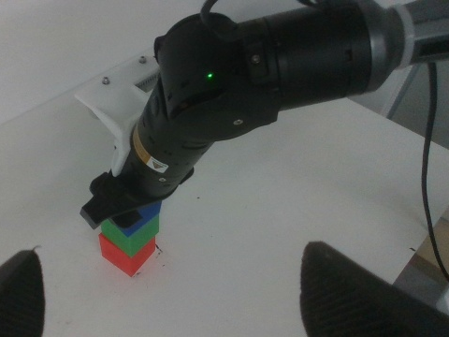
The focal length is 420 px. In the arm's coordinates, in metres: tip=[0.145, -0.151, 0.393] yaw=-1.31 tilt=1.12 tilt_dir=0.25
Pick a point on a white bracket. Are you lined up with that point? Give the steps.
White bracket: pixel (108, 103)
Where the gripper would land if lowered vertically: below the picture
Error right in the picture ≈ -0.044 m
Error up in the picture ≈ 0.221 m
Picture right, in the arm's axes = (cos(yaw), sin(yaw)) = (cos(-1.31), sin(-1.31)) = (0.258, -0.966)
Picture up, in the arm's axes = (-sin(yaw), cos(yaw)) = (0.966, 0.258)
Move = error right × picture right + error up × picture up = -0.044 × (0.258, -0.966) + 0.221 × (0.966, 0.258) = (0.202, 0.100) m
New position = tip + move = (0.145, -0.151) + (0.202, 0.100) = (0.347, -0.051) m
Distance to move = √(0.202² + 0.100²) = 0.225 m
Lined up (within 0.02 m)? 0.225 ≥ 0.02, so no
